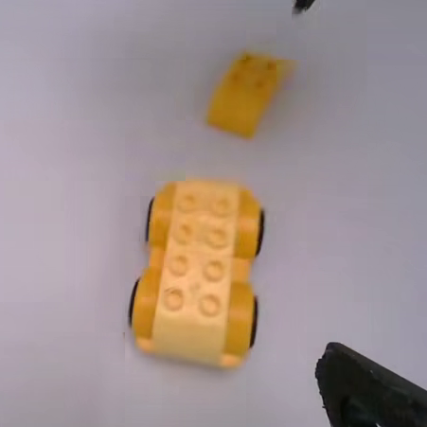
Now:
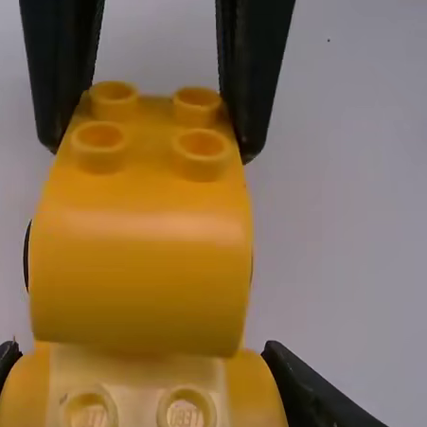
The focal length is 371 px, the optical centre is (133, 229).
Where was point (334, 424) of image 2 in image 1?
on the gripper
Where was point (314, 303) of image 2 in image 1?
[285, 247]
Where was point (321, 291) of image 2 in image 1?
[292, 241]
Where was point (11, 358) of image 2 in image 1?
on the gripper
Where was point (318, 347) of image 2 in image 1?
[280, 271]
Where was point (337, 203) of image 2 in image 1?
[321, 188]
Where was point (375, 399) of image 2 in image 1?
[301, 298]
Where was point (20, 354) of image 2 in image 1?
on the gripper
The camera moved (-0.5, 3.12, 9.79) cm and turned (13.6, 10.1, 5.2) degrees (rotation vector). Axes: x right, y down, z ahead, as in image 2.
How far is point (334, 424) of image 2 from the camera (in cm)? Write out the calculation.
Same point in image 1: it moves with the camera, so can't triangulate
Depth ~ 5.7 cm
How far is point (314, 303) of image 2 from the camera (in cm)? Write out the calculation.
Same point in image 1: (285, 247)
Lens distortion: small
Without the rotation = (285, 247) rotated by (-13.6, -10.1, -5.2) degrees = (222, 324)
Shift in x = 222 - 314 = -92 px
Pixels from centre = 222 - 133 = 89 px
Depth = (focal length * move right - pixels from centre * move ahead) / shift = (371 * (-0.5) - 89 * 9.79) / (-92) = (-185.5 - 871.31) / (-92) = -1056.81 / (-92) = 11.5 cm
